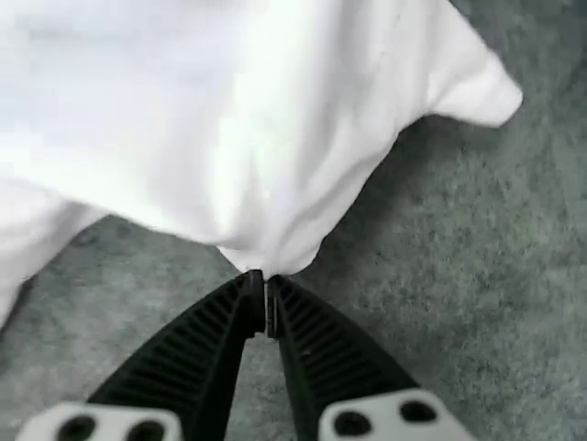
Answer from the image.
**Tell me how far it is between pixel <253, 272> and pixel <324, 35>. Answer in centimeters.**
7.6 centimeters

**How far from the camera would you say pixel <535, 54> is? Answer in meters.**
0.176 meters

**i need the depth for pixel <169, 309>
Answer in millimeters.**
160 millimeters

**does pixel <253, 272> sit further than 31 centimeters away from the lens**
no

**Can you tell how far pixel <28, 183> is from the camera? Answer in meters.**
0.136 meters

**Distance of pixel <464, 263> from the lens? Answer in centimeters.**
17.4 centimeters

